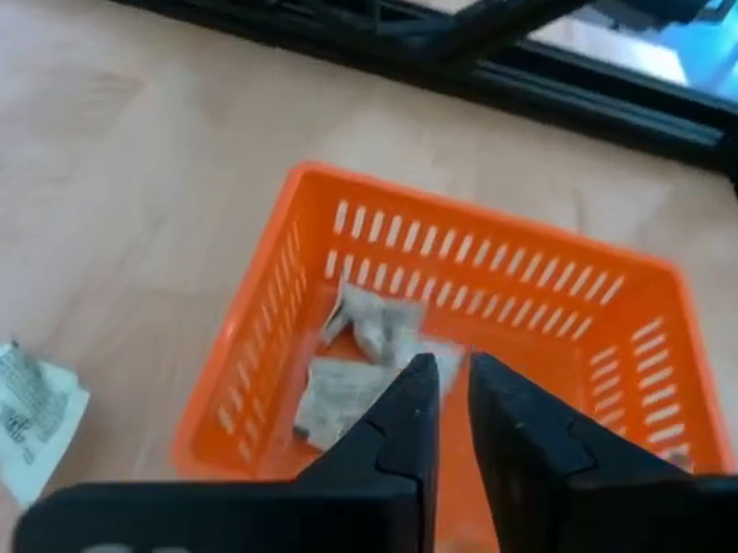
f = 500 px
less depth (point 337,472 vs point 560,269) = Point 337,472
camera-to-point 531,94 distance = 13 inches
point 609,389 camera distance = 8 inches
